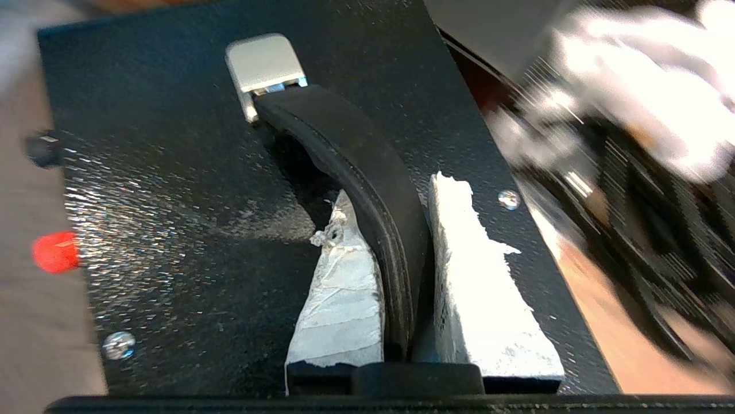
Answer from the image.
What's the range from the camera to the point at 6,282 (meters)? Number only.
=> 0.447
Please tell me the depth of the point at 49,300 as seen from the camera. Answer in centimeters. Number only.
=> 44.4
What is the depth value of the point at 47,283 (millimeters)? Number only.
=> 450
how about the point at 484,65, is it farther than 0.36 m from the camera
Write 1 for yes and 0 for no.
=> 0
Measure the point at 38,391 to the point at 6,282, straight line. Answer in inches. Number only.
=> 5.5
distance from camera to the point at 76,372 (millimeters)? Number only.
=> 422
